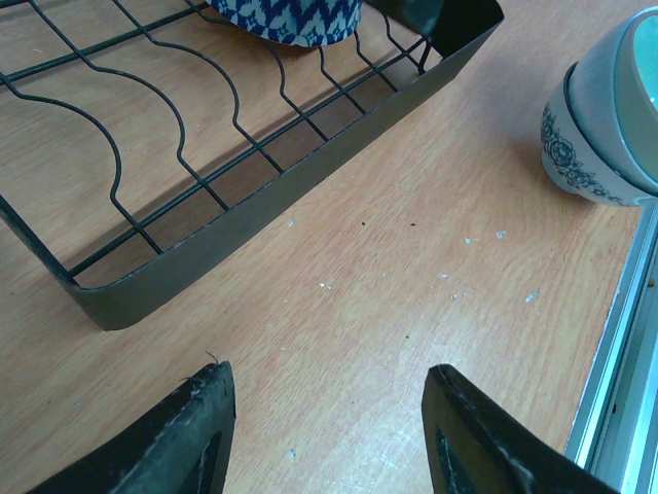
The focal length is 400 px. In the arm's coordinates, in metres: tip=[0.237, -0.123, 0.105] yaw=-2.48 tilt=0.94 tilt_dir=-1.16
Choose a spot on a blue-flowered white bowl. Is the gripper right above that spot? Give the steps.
Blue-flowered white bowl: at (571, 165)
Where the gripper would land: (256, 409)
Error right in the image ≈ 0.193 m
Error up in the image ≈ 0.158 m
Image right, in the arm's axes = (cos(yaw), sin(yaw)) = (cos(-2.48), sin(-2.48)) = (-0.789, -0.614)
Image up, in the arm's axes = (-sin(yaw), cos(yaw)) = (0.614, -0.789)
Move = error right · image right + error up · image up = 0.193 · (-0.789, -0.614) + 0.158 · (0.614, -0.789) = (-0.055, -0.243) m
Goal = tip + move = (0.237, -0.123) + (-0.055, -0.243) = (0.182, -0.366) m
Length of the move = √((-0.055)² + (-0.243)²) = 0.249 m
Lined up (within 0.02 m)? 0.249 ≥ 0.02, so no
